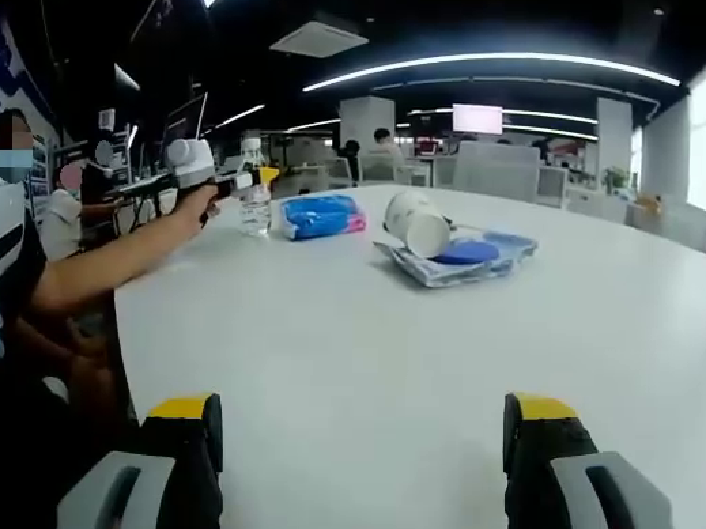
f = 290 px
Query: pixel <555, 113> further than 100 inches from cam
Result: Yes.
Query: Depth of pixel <351, 67> from the viewer? (Unit: inches) Round it. Don't use digits.
Result: One hundred sixty-seven inches.
Query: How much further from the camera does pixel <588, 288> appear to be than pixel <342, 405>? (Unit: inches) Round it. Don't use digits.
Result: Five inches.
Query: Which is closer: pixel <567, 154>, pixel <305, 411>?
Result: Pixel <305, 411>.
